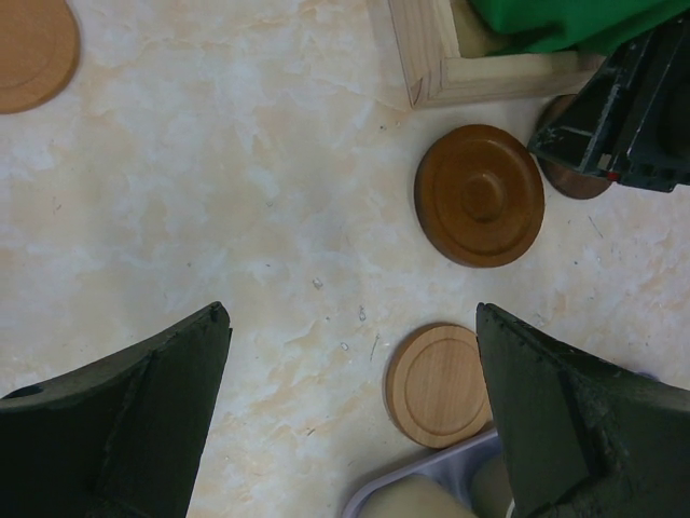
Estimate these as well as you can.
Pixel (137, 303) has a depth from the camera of 25.1 centimeters.
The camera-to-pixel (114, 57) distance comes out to 25.2 centimeters.
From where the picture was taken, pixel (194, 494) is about 25.7 centimeters away.
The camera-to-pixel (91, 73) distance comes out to 24.8 centimeters.
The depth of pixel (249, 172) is 27.5 centimeters.
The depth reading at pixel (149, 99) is 25.8 centimeters.
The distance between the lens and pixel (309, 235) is 28.5 centimeters.
